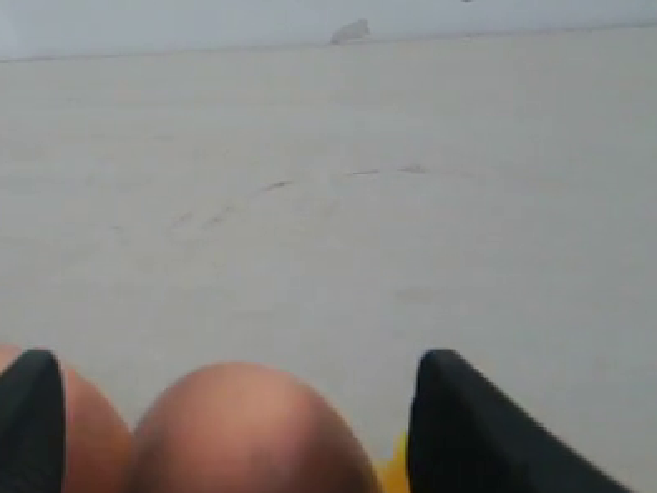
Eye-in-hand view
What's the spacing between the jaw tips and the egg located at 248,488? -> About 0.016 metres
